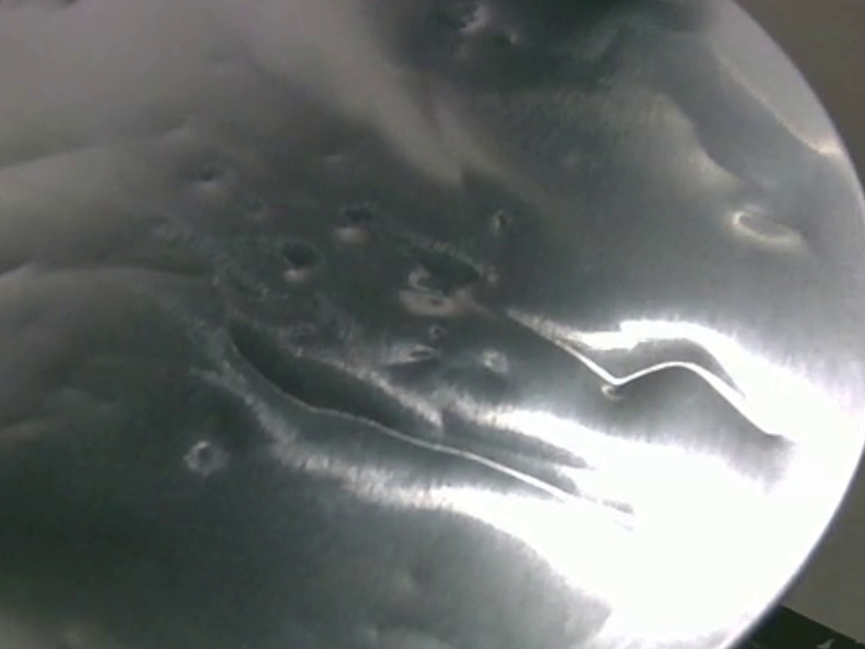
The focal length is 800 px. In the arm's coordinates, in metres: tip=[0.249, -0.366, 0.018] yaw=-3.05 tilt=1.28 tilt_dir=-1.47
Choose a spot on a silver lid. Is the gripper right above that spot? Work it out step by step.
Silver lid: pixel (359, 334)
Where the gripper would land: (367, 530)
Error right in the picture ≈ 0.005 m
Error up in the picture ≈ -0.010 m (as if seen from straight overhead; perspective puts the point's pixel above the landing spot)
Picture right, in the arm's axes = (cos(yaw), sin(yaw)) = (cos(-3.05), sin(-3.05)) = (-0.996, -0.091)
Picture up, in the arm's axes = (-sin(yaw), cos(yaw)) = (0.091, -0.996)
Move = error right · picture right + error up · picture up = 0.005 · (-0.996, -0.091) + (-0.010) · (0.091, -0.996) = (-0.006, 0.010) m
Target = tip + move = (0.249, -0.366) + (-0.006, 0.010) = (0.243, -0.356) m
Length of the move = √((-0.006)² + 0.010²) = 0.012 m
Lined up (within 0.02 m)? 0.012 < 0.02, so yes
